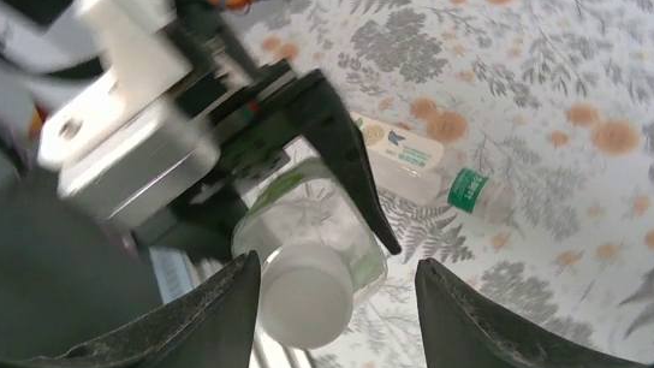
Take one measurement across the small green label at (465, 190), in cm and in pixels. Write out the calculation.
True size ≈ 3.7 cm
Edge pixels: (458, 207), (474, 172)
Apparent size = √((474 - 458)² + (207 - 172)²) = 38 px
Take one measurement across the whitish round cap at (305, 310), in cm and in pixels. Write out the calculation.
True size ≈ 3.4 cm
Edge pixels: (305, 244), (305, 348)
Apparent size = 348 - 244 = 104 px
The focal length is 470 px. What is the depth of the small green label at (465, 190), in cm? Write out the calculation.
Depth = focal length · true size / apparent size = 470 · 3.7 / 38 = 45.8 cm
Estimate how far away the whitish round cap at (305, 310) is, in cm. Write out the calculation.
Depth = focal length · true size / apparent size = 470 · 3.4 / 104 = 15.4 cm
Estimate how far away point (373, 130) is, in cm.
50.1
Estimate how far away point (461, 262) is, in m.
0.469
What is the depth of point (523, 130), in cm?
51.6
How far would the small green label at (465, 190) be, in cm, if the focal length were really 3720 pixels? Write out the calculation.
Depth = focal length · true size / apparent size = 3720 · 3.7 / 38 = 362.2 cm
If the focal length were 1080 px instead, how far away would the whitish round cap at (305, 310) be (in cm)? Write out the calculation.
Depth = focal length · true size / apparent size = 1080 · 3.4 / 104 = 35.3 cm
